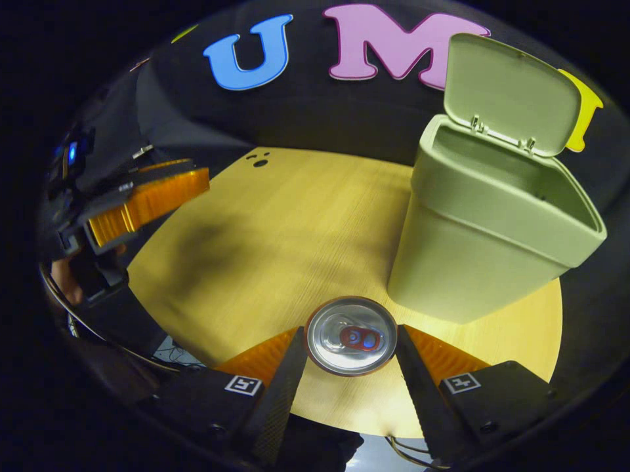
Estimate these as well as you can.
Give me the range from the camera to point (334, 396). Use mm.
That's 216mm.
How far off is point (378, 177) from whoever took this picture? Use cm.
About 54.8cm.
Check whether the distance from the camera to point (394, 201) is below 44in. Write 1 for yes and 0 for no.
1
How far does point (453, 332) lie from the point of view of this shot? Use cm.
Point (453, 332) sits about 25.0cm away.
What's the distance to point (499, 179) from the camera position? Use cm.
That's 22.9cm.
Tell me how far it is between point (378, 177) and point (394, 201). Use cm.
They're about 11.7cm apart.
